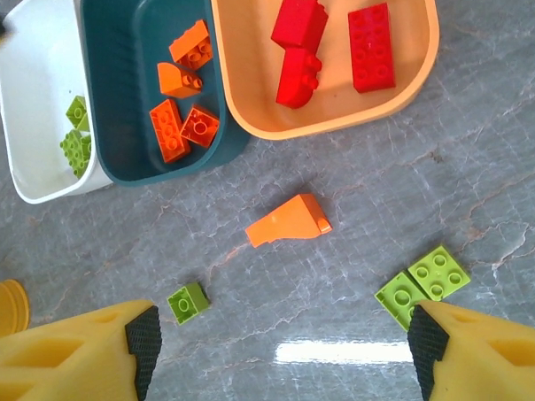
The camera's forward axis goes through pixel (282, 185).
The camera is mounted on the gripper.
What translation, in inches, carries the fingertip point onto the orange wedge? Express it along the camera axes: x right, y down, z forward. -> 0.2, -0.2, 8.0
